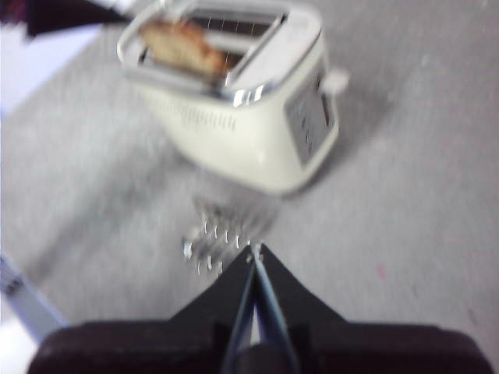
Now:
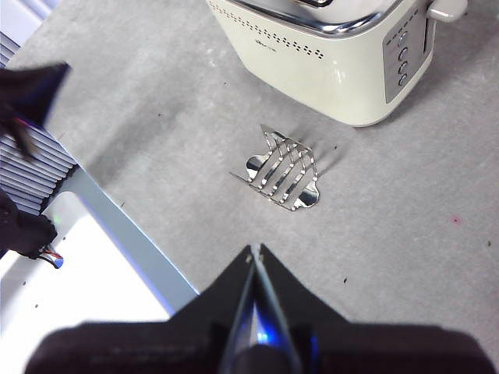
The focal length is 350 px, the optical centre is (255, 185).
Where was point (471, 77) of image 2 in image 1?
[374, 145]
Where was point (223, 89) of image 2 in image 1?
[160, 173]
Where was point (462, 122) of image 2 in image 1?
[372, 182]
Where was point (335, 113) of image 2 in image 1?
[261, 181]
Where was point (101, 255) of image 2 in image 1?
[20, 355]
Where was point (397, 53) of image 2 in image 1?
[300, 122]
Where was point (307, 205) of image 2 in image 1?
hidden
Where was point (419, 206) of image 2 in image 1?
[345, 260]
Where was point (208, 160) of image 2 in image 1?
[143, 239]
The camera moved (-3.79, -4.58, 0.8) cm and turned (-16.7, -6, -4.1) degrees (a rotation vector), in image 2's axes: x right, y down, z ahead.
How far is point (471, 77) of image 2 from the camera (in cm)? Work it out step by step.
Same point in image 1: (374, 145)
Lens distortion: small
Corrected for the turn = (374, 145) rotated by (16.7, 6, 4.1) degrees = (435, 42)
Shift in x = 435 − 471 = -36 px
Pixels from centre = 435 − 255 = 180 px
Depth = (focal length × move right − pixels from centre × move ahead) / shift = (350 × (-3.79) − 180 × 0.8) / (-36) = (-1326.5 − 144) / (-36) = -1470.5 / (-36) = 40.8 cm
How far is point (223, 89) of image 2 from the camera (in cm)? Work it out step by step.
Same point in image 1: (160, 173)
Lens distortion: small
Corrected for the turn = (160, 173) rotated by (16.7, 6, 4.1) degrees = (199, 62)
Shift in y = 62 − 89 = -27 px
Pixels from centre = 62 − 185 = -123 px
Depth = (focal length × move down − pixels from centre × move ahead) / shift = (350 × (-4.58) − (-123) × 0.8) / (-27) = (-1603 − (-98.4)) / (-27) = -1504.6 / (-27) = 55.7 cm
